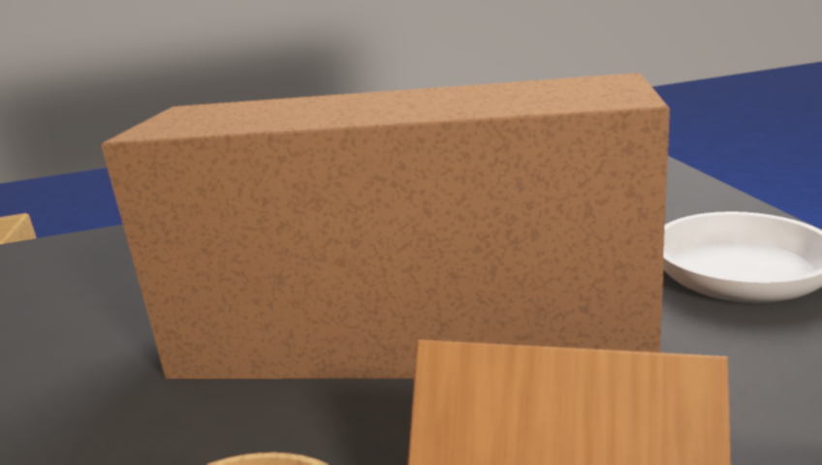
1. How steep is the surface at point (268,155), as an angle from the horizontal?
90 degrees
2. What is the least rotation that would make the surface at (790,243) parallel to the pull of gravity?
39 degrees
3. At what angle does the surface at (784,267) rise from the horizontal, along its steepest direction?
0 degrees
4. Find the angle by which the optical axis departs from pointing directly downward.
68 degrees
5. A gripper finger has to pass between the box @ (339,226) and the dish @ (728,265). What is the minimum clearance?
0.9 in
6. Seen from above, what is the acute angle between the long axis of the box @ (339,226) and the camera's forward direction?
79 degrees
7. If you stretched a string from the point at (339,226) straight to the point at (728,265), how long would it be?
8.7 in
